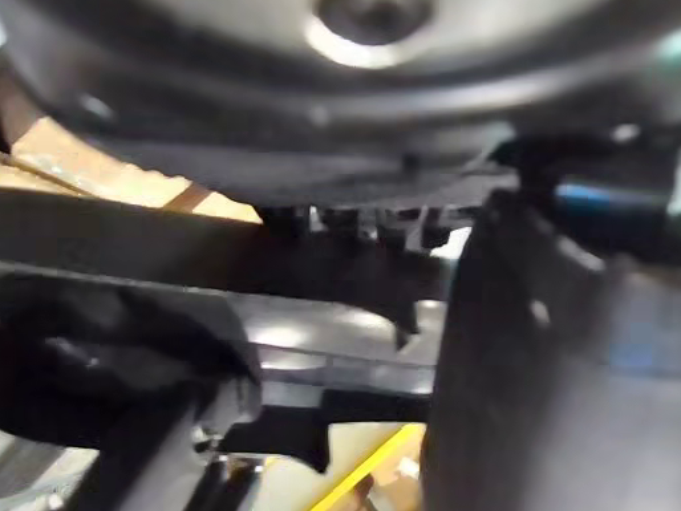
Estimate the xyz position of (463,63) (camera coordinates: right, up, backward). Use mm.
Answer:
(14, 22, -45)

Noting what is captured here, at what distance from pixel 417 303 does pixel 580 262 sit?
0.061 meters

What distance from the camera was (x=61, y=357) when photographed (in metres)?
0.149

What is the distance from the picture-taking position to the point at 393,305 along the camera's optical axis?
105 mm

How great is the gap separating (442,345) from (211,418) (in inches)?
3.18

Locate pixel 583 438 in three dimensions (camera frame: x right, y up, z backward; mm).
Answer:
(31, -23, -47)

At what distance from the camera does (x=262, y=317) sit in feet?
0.404

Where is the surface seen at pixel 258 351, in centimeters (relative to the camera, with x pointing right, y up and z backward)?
(-2.9, -3.4, -14.2)

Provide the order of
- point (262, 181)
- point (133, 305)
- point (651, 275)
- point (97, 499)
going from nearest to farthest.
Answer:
point (651, 275) < point (262, 181) < point (97, 499) < point (133, 305)

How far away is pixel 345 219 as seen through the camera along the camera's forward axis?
0.357 ft

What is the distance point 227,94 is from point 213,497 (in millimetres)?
152

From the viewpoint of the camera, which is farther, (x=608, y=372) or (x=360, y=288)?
(x=360, y=288)

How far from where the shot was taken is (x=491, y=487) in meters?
0.057

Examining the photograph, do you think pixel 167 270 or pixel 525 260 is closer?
pixel 525 260

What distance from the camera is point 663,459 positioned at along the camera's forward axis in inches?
1.75

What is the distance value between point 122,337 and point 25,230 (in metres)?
0.046

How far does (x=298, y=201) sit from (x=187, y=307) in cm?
7.2

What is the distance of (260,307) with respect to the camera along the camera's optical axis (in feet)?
0.385

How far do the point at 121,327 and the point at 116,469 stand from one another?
2.00 inches

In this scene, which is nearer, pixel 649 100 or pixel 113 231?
pixel 649 100

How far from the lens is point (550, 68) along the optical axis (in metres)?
0.044

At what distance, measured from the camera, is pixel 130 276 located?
0.105 meters

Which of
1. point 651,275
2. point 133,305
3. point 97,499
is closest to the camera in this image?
point 651,275
